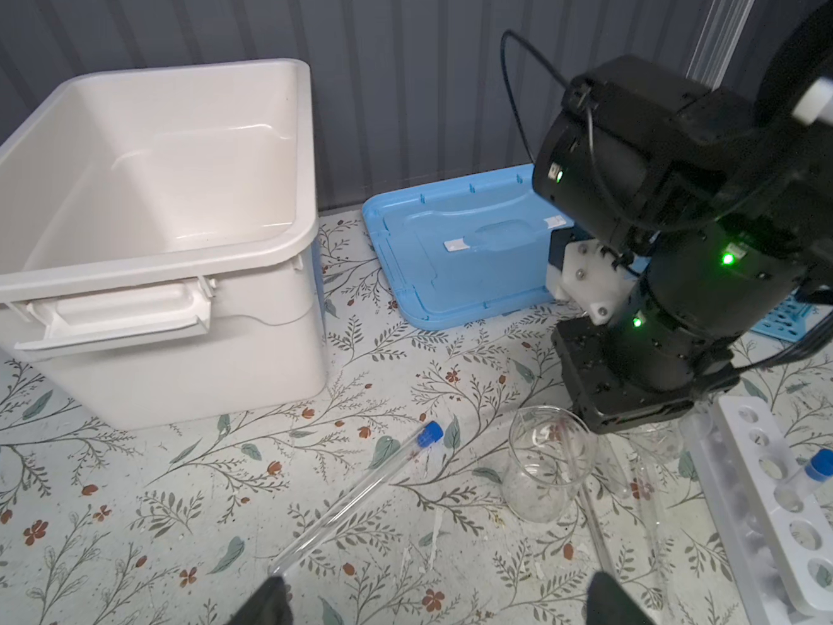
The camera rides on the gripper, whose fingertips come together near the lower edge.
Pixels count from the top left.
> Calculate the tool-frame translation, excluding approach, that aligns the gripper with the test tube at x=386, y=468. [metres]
Left: 0.036m; down: 0.139m.
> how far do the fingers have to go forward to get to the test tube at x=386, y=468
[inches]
About 8.1in.
